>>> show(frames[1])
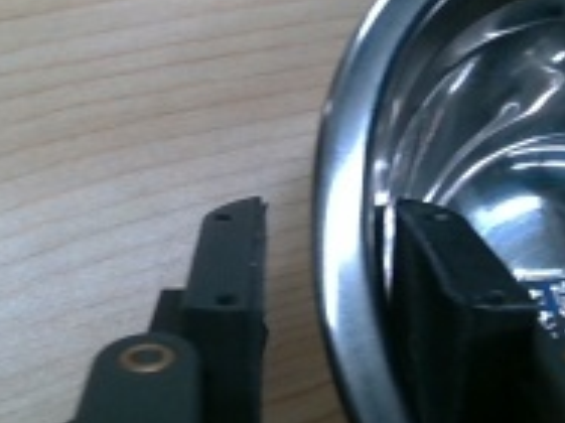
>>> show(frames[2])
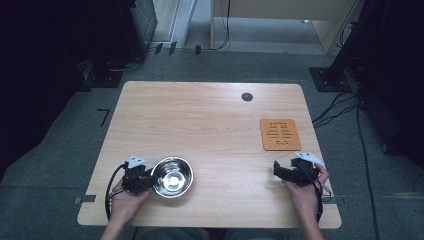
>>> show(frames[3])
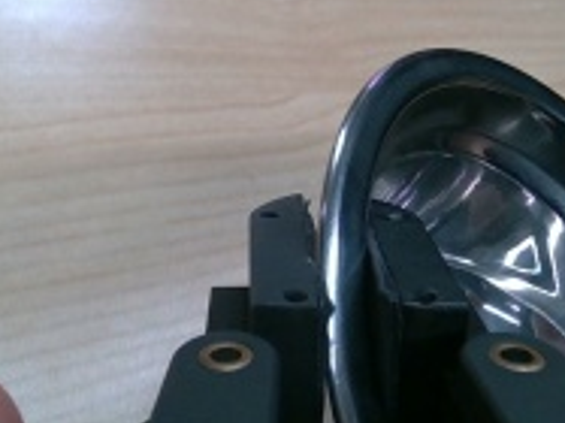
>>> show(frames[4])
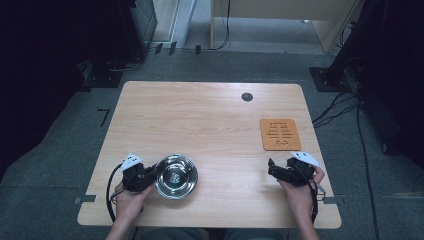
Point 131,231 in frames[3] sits 7 inches from the camera.
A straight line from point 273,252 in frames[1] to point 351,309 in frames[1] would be 2 inches long.
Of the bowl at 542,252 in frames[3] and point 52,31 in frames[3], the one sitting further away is point 52,31 in frames[3].
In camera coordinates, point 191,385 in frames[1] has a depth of 3 inches.
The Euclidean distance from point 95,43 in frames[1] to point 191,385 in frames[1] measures 4 inches.
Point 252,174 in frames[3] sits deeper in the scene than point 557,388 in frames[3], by 5 inches.
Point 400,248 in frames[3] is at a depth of 4 inches.
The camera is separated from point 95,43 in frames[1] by 5 inches.
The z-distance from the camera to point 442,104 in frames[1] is 4 inches.
